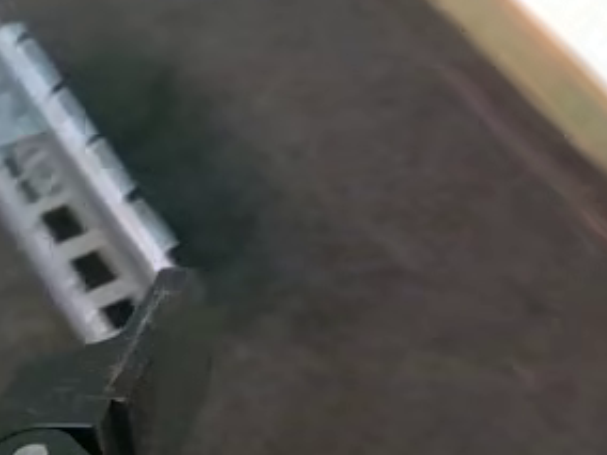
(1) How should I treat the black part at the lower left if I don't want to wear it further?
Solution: Avoid scraping its edges
(2) Point (283,385) vs point (405,16), which is nearer the lens?
Solution: point (283,385)
(3) Distance of point (161,327) from the lens?
Solution: approximately 14.0 centimeters
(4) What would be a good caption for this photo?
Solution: A black gripper part and a pale slotted piece over a dark brownish surface.
(5) From where this photo was taken, how far away is the point @ (437,257)?
Solution: approximately 35.2 centimeters
(6) What is the direct line distance between point (18,33) and point (283,385)?
Solution: approximately 16.8 centimeters
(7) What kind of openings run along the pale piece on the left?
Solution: A row of dark, squarish holes
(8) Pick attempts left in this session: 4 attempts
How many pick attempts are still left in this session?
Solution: 4 attempts
